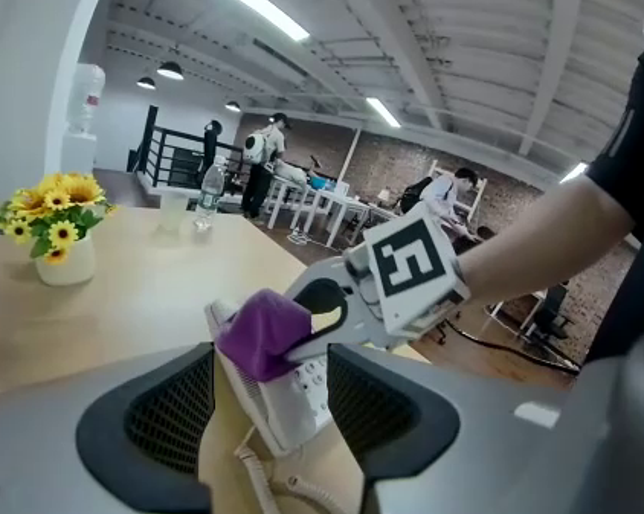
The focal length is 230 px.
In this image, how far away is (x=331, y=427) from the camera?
0.929ft

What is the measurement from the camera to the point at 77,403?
0.100 ft

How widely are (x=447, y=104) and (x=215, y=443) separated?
188.03 inches

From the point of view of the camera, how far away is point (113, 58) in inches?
104.54

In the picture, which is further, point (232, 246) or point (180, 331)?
point (232, 246)

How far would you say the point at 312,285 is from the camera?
262 millimetres

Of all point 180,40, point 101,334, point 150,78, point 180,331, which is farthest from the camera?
point 150,78

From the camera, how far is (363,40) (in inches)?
97.11

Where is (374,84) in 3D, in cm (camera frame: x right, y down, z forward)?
(113.6, -318.2, 374.6)

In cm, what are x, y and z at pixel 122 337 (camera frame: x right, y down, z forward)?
(-26.5, 12.1, 23.6)

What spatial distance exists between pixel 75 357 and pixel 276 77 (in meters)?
6.009

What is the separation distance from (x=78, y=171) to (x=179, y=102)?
4.992 metres

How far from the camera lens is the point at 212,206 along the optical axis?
64.1 centimetres

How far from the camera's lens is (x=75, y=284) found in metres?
0.244

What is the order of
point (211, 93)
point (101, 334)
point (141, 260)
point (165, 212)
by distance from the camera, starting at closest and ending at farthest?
point (101, 334)
point (141, 260)
point (165, 212)
point (211, 93)

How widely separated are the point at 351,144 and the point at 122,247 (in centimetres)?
567.0

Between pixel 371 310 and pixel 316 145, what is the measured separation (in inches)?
240.67

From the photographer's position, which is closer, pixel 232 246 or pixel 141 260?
pixel 141 260

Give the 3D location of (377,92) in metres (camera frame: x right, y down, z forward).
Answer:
(1.247, -3.207, 4.009)

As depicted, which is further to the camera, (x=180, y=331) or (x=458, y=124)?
(x=458, y=124)

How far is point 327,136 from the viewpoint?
546.8 centimetres

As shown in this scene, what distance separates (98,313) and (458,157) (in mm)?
5378

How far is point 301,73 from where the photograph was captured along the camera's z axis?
12.873 feet
